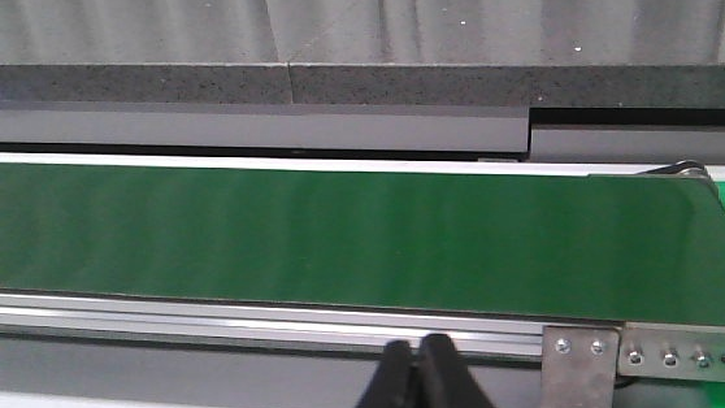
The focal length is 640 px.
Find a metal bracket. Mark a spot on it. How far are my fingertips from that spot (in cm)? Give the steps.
Where the fingertips would meet: at (428, 386), depth ≈ 11.7 cm
Metal bracket: at (578, 355), depth ≈ 29.1 cm
Ahead = object depth - fingertip depth = 29.1 - 11.7 = 17.4 cm
Right of the fingertips ≈ 7.3 cm
Down from the fingertips ≈ 3.3 cm
Total distance = √(ahead² + right² + down²) = √(17.4² + 7.3² + 3.3²) = 19.2 cm
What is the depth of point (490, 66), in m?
0.558
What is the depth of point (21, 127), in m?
0.667
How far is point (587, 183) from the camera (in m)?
0.404
